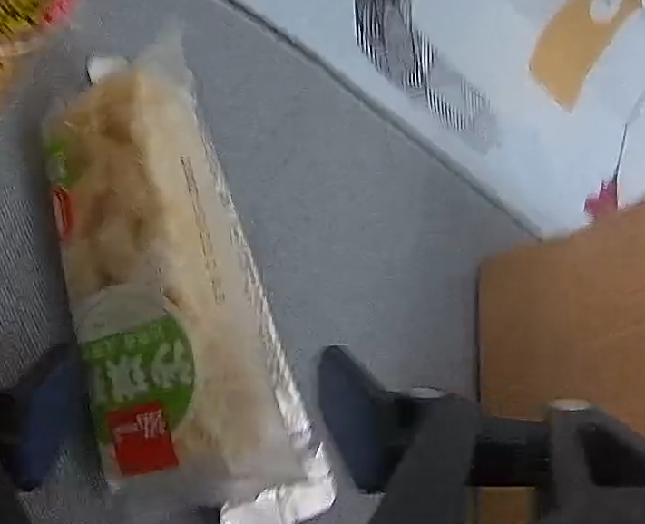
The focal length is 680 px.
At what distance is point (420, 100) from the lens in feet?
1.171

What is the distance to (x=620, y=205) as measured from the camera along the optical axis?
21.15 inches

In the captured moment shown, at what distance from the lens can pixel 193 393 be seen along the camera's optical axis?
14.8cm

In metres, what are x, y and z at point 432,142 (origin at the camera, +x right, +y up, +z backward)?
(0.059, 0.062, -0.350)

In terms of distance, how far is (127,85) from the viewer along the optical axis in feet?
0.543

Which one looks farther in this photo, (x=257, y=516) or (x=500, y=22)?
(x=500, y=22)

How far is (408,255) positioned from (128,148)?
163 mm

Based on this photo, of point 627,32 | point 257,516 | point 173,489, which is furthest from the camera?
point 627,32

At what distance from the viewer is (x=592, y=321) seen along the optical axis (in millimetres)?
275

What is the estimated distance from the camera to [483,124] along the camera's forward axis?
401 mm

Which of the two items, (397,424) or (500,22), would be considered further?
(500,22)

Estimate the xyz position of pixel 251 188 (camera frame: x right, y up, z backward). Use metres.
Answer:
(-0.026, 0.027, -0.243)

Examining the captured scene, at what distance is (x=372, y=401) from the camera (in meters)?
0.109

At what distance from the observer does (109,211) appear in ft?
0.535

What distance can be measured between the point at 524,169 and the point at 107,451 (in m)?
0.344

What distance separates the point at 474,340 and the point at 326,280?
0.322 feet

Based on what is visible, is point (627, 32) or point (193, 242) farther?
point (627, 32)

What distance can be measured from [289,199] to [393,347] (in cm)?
7.3

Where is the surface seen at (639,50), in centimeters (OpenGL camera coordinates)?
(26.0, 15.9, -48.0)

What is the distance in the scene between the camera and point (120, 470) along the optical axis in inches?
5.93

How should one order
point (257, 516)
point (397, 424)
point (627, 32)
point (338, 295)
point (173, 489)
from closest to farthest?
point (397, 424) → point (173, 489) → point (257, 516) → point (338, 295) → point (627, 32)

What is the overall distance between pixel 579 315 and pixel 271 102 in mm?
161

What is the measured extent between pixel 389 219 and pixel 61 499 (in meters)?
0.188
